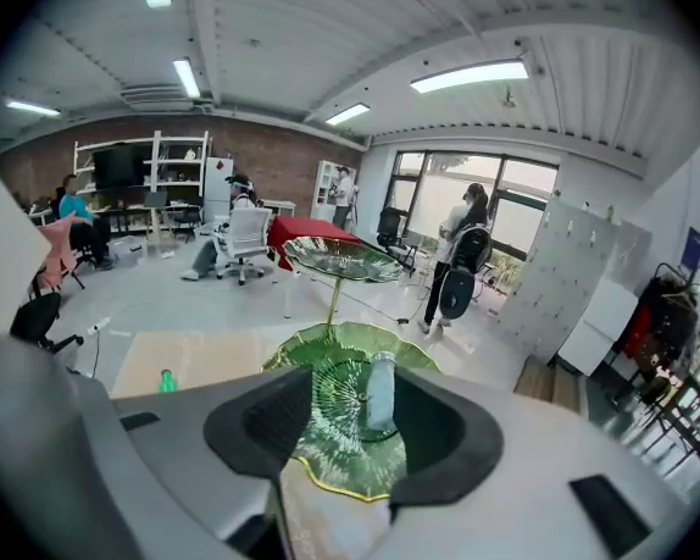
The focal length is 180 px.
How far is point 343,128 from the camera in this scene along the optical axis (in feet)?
13.082

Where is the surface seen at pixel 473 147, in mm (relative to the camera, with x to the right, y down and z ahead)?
(2141, -2326, 2425)

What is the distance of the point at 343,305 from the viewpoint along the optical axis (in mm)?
2050

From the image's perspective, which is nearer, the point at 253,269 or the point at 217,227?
the point at 217,227

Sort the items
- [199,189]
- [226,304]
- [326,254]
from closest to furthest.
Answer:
1. [326,254]
2. [226,304]
3. [199,189]

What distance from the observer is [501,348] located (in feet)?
5.611

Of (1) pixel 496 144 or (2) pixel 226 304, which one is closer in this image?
(2) pixel 226 304

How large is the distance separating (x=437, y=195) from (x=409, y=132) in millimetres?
1574

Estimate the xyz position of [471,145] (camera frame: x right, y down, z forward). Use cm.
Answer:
(208.4, -233.1, 241.5)

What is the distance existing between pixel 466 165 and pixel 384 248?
236.7 cm

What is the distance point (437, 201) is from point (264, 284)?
11.561 feet

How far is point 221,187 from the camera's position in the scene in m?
3.042

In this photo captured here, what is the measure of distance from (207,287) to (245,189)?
1.154m

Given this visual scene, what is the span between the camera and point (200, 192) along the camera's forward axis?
2846 mm

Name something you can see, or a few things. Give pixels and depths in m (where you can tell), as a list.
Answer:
- pale tube (381,393): 0.160 m
- green tiered dish (322,460)

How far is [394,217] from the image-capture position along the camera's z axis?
3.757m

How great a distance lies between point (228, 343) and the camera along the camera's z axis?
37.6 cm

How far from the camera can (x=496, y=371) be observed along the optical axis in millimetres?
1385
